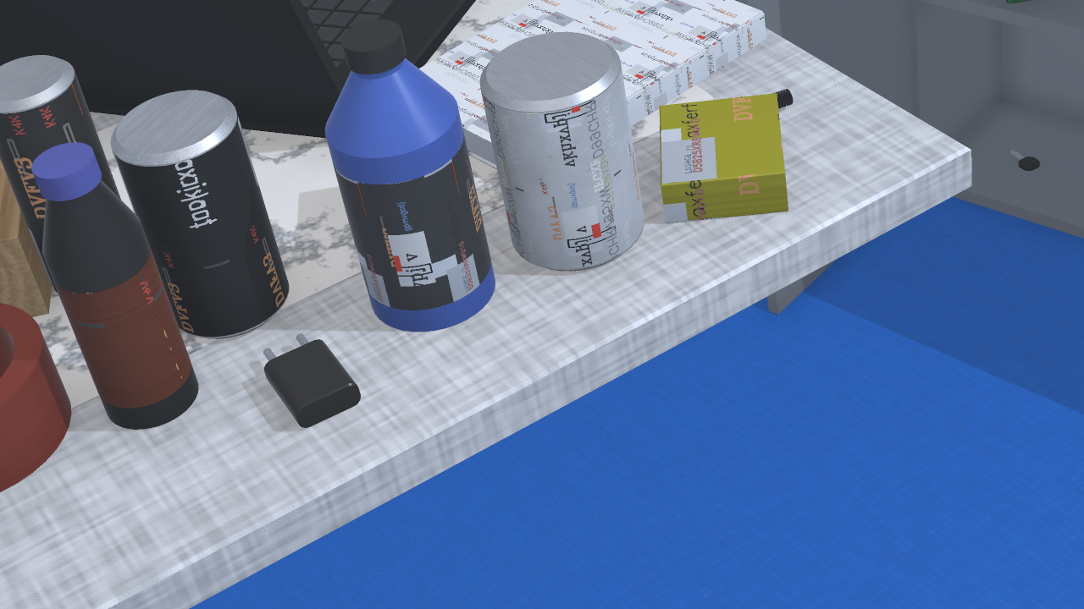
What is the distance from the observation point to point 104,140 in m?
1.19

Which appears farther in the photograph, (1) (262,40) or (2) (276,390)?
(1) (262,40)

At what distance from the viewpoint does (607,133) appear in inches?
38.06

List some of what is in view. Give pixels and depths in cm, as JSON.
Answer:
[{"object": "plug", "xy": [311, 381], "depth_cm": 95.1}]

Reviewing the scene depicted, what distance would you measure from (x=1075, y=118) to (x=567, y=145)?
166.3 cm

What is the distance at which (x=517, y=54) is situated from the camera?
3.232ft

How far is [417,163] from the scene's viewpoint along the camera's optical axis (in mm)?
929

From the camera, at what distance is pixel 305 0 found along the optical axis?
126.9cm

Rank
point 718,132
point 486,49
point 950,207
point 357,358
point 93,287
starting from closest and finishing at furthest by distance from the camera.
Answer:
point 93,287, point 357,358, point 718,132, point 486,49, point 950,207

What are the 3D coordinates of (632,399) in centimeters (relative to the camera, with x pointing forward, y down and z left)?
(219.5, 11.1, -10.5)

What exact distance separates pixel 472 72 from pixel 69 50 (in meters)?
0.25

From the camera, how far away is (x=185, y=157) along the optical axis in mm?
938

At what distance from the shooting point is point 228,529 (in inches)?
35.40

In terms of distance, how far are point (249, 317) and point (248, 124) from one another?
0.676 feet

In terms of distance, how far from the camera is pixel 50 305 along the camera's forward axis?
106.2 centimetres

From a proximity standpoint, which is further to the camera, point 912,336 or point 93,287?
point 912,336

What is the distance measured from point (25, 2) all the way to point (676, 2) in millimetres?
398

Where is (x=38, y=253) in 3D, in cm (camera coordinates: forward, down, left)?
(105.2, -2.9, 28.2)
